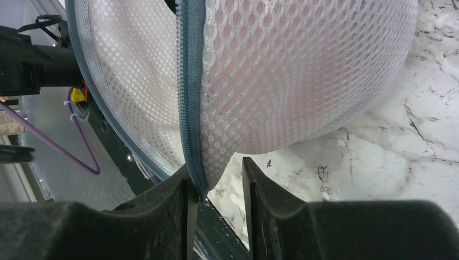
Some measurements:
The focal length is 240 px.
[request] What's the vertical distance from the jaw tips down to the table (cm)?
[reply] Roughly 7.2 centimetres.
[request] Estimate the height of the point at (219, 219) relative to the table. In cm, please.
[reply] Roughly 0.0 centimetres.
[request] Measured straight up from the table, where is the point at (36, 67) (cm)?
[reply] Roughly 7.3 centimetres.
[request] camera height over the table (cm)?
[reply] Roughly 18.2 centimetres.
